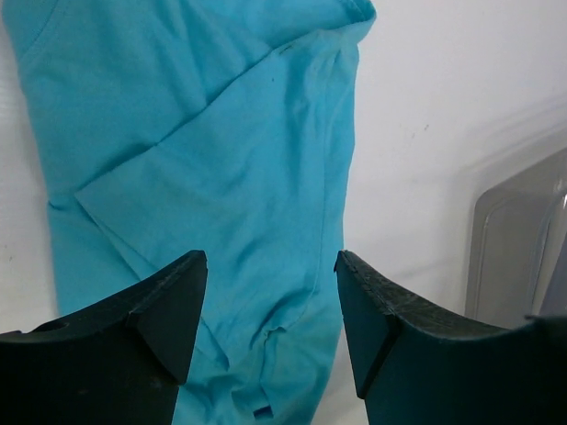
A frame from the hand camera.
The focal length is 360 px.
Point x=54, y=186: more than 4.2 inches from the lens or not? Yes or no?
Yes.
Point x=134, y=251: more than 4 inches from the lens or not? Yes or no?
Yes.
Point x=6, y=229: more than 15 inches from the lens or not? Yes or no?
No.
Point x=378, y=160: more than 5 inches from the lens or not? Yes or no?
Yes.
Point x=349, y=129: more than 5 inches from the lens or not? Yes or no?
Yes.
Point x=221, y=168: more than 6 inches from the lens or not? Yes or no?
Yes.
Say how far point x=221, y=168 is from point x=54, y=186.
3.5 inches.
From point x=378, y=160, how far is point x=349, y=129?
2.0 inches.
